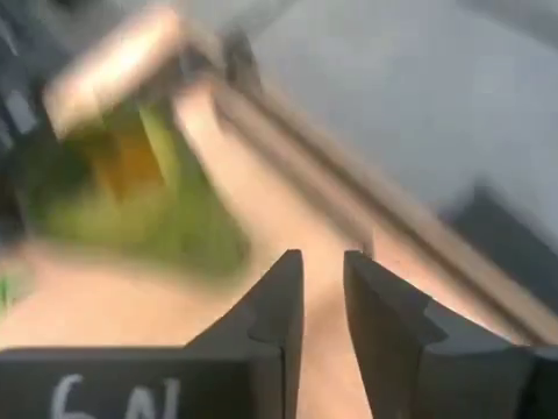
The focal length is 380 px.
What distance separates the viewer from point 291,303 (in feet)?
0.238

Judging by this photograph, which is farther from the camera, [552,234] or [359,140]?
[359,140]

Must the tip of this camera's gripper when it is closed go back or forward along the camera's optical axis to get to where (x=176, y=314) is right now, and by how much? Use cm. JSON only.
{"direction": "forward", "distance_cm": 19.3}

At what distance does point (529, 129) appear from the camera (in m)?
1.265

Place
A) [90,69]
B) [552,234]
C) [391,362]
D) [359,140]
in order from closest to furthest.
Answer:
[391,362] < [90,69] < [552,234] < [359,140]

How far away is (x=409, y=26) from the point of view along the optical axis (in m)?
1.529

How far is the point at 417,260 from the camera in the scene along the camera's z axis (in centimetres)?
40.6

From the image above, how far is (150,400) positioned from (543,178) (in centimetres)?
145.6

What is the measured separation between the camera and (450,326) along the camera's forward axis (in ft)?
0.204

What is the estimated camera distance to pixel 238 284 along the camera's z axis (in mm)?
300

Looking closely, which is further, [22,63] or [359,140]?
[359,140]

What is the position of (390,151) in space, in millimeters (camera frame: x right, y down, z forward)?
(400, -207, 1351)

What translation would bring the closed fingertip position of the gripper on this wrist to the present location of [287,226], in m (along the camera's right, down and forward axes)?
(-0.006, -0.005, 0.198)

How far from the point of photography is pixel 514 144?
49.57 inches

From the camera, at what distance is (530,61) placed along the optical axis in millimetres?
1357

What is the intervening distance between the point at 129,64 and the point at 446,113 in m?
1.141

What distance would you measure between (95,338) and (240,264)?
0.134 metres

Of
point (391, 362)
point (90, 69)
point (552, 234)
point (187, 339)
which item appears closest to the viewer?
point (391, 362)

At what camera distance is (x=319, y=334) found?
0.402m

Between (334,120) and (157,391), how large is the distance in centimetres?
147.4

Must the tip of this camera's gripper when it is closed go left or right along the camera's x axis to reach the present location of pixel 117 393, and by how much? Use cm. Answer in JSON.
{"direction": "left", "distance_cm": 2.9}

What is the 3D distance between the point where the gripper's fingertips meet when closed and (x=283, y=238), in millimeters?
196

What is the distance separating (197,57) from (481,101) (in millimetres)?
1160

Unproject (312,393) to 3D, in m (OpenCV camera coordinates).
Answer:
(0.034, 0.189, 0.385)

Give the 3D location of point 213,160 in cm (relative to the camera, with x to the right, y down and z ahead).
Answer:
(-6.0, -4.5, 34.7)

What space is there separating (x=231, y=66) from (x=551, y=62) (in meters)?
1.354

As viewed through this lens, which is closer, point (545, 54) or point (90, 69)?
point (90, 69)
